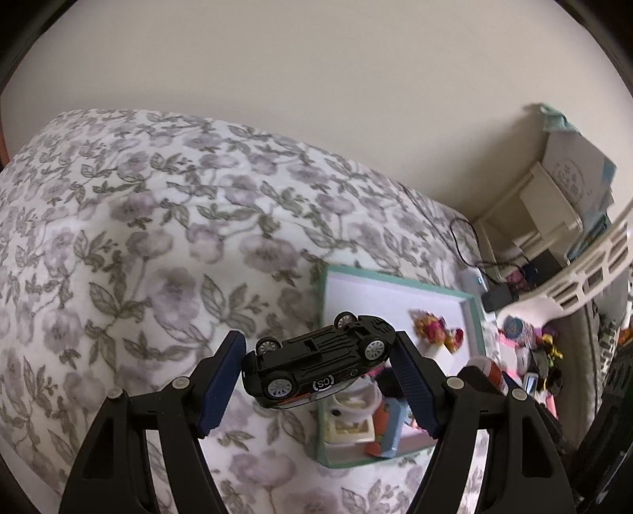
depth at the teal-rimmed white tray: 359 millimeters.
